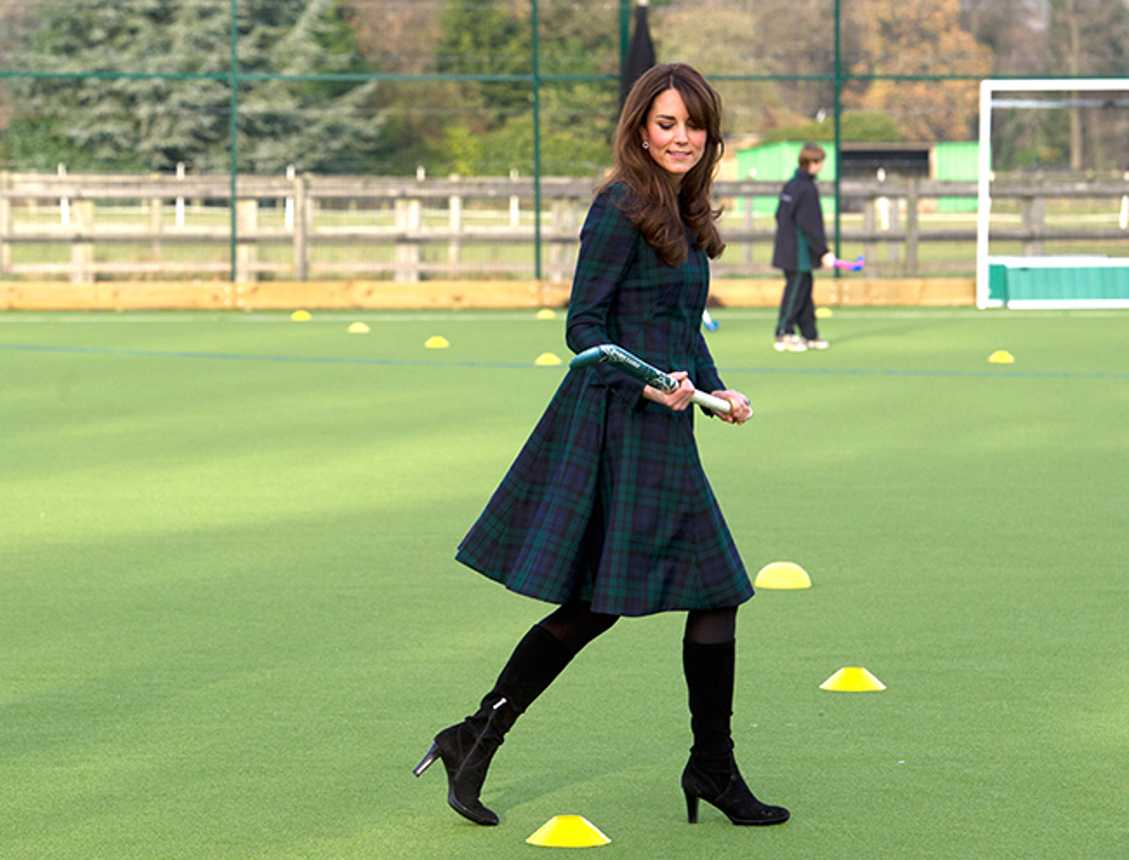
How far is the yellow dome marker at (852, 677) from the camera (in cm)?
1077.3
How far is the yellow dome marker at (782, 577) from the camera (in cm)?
1363.3
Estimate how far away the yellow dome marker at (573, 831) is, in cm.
825.0
